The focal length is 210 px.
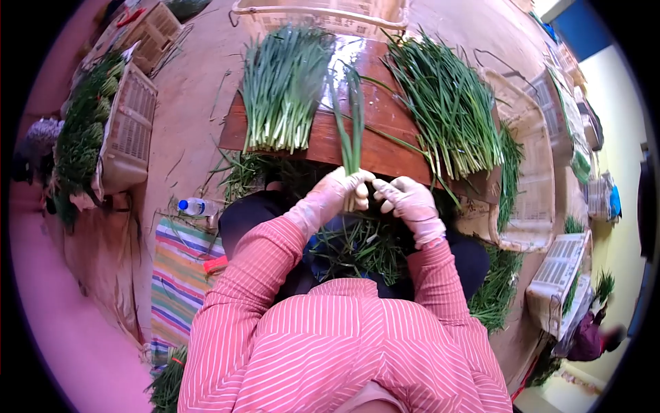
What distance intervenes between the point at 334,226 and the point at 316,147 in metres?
0.211

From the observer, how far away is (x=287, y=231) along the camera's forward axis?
0.315m

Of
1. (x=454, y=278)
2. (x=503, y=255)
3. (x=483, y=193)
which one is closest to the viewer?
(x=454, y=278)

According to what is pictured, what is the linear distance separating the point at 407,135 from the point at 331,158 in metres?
0.194

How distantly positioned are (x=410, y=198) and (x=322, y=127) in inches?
10.73

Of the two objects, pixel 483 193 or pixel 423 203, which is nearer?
pixel 423 203

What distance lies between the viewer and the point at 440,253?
0.304 meters

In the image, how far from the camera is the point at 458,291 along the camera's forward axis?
0.946 ft

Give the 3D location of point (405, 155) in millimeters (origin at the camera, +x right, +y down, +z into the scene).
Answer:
(169, -124, 460)

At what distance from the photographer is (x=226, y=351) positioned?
16.4 cm

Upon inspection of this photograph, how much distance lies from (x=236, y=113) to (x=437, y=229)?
526 millimetres

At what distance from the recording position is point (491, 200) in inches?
17.83

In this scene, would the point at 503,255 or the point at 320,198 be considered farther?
the point at 503,255

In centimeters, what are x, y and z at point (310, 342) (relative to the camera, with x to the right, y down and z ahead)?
(-2.3, 13.9, 18.8)

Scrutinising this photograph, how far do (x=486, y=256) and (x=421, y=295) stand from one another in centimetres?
21.2

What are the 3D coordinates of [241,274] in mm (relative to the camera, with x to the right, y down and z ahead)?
(-133, 94, 278)

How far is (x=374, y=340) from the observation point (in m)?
0.194

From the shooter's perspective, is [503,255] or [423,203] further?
[503,255]

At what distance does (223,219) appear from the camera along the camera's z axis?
0.347m

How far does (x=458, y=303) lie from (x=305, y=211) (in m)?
0.301

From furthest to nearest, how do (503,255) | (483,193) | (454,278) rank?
(503,255) → (483,193) → (454,278)

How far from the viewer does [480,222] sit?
567mm

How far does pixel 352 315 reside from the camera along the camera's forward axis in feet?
0.767
